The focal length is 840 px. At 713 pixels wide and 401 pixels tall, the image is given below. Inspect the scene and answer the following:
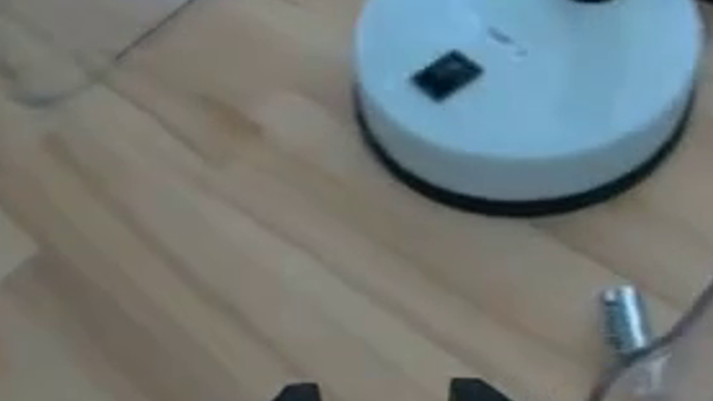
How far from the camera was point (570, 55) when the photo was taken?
30.4 cm

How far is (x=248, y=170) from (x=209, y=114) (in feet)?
0.125

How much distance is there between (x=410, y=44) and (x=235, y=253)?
10.0cm

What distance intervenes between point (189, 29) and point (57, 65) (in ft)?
0.203

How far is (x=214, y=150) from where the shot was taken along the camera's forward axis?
339 mm

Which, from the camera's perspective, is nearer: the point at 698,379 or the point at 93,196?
the point at 698,379

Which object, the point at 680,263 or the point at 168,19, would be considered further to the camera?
the point at 168,19

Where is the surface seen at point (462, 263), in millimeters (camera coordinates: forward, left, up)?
(292, -36, -22)

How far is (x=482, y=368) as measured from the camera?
0.266m

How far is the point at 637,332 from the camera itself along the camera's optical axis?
0.260m

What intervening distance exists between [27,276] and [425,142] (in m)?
0.158

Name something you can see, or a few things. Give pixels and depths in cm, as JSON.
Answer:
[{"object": "small silvery battery", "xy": [626, 320], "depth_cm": 26.3}]

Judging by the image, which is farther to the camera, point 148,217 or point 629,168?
point 148,217

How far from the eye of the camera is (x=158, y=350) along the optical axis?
11.18 inches

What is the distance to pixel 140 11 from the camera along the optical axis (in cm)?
37.8

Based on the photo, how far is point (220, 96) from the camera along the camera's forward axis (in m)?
0.358

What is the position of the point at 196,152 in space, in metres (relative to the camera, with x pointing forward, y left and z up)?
(0.340, 0.066, 0.019)

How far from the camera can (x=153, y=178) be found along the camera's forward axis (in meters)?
0.334
